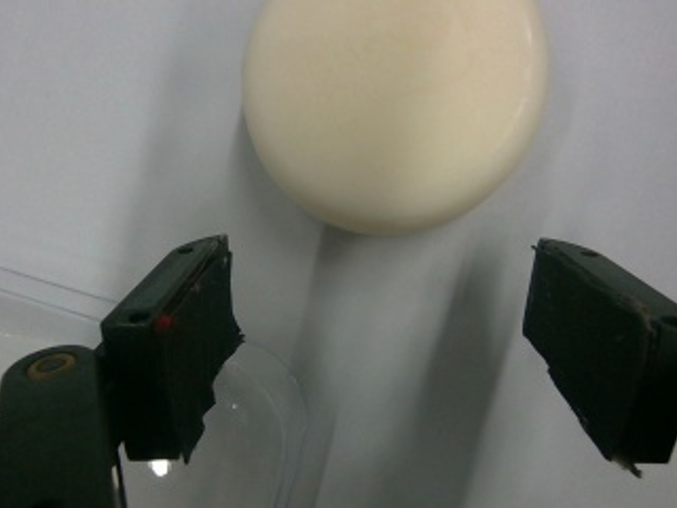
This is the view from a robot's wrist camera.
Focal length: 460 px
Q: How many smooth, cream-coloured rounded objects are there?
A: Just one.
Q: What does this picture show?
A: A gripper's two jaws are open above a pale surface, with a smooth rounded object ahead of them and part of a clear plastic item at the lower left.
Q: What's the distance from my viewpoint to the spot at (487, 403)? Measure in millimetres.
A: about 126 mm
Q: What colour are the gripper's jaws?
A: The gripper's jaws are black.
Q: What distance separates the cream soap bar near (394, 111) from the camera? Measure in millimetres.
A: about 90 mm
